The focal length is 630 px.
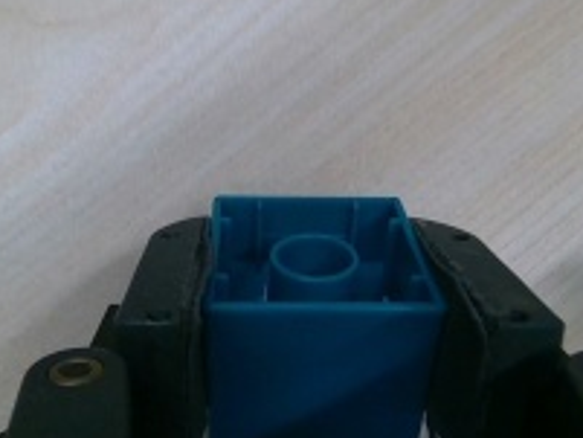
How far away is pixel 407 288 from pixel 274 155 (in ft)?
0.15

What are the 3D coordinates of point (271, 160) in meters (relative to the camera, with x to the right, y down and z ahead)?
(-0.004, -0.011, 0.123)

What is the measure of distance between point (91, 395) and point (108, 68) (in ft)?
0.26

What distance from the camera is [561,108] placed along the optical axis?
0.427ft

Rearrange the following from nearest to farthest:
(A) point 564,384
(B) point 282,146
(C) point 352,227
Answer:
1. (A) point 564,384
2. (C) point 352,227
3. (B) point 282,146

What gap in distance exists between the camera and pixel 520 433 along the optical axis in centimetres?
7.6

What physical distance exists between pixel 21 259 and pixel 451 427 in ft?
0.26

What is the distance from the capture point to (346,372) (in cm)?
8.3

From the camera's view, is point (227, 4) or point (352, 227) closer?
point (352, 227)

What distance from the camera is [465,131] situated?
0.13 metres

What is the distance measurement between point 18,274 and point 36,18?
5.3cm

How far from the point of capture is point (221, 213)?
3.74 inches

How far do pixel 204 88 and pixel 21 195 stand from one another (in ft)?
0.14

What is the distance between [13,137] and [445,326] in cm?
8.8

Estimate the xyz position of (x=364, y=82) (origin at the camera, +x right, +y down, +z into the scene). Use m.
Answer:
(0.014, -0.027, 0.128)

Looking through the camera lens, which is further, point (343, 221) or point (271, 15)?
point (271, 15)

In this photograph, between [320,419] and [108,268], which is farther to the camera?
[108,268]

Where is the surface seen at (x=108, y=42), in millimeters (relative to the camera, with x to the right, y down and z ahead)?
(-37, -36, 126)

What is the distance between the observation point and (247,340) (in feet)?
0.27

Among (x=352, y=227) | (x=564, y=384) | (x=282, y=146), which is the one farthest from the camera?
(x=282, y=146)

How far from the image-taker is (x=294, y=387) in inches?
3.30

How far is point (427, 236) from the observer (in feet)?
0.30

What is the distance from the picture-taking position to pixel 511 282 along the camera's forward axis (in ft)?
0.27
